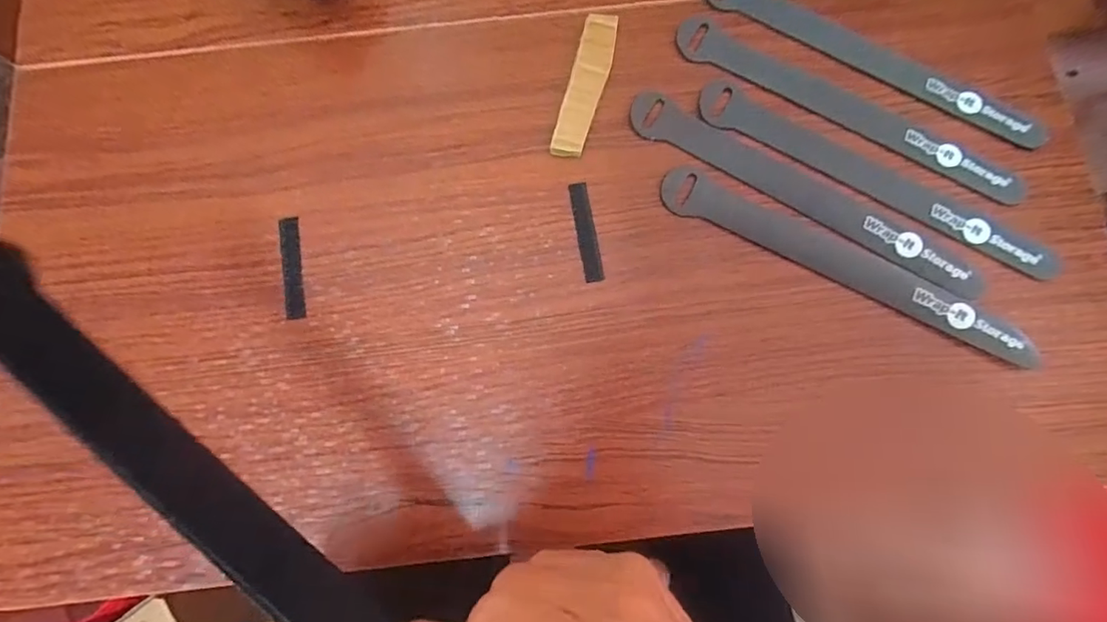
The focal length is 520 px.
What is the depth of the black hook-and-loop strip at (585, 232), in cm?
27.4
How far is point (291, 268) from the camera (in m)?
0.269
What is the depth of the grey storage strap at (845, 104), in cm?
28.6
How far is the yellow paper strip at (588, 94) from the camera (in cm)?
28.8
